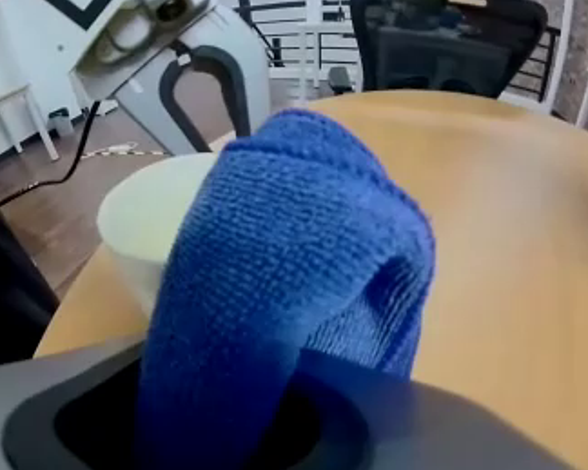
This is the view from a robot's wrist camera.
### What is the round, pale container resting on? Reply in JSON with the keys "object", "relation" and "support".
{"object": "pale round container", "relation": "on", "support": "table"}

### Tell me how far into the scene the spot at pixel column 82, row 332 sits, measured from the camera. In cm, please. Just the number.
15.2

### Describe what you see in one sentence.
A folded blue cloth is held up close to the camera by a gripper, with a pale round container on a light wood-coloured table behind it, part of a robotic device at the upper left and a dark chair in the background.

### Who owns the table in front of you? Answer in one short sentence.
I can't tell from the photo who owns the table.

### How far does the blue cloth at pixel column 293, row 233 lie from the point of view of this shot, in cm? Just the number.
6.8

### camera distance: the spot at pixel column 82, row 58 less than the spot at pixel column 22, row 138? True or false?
True.

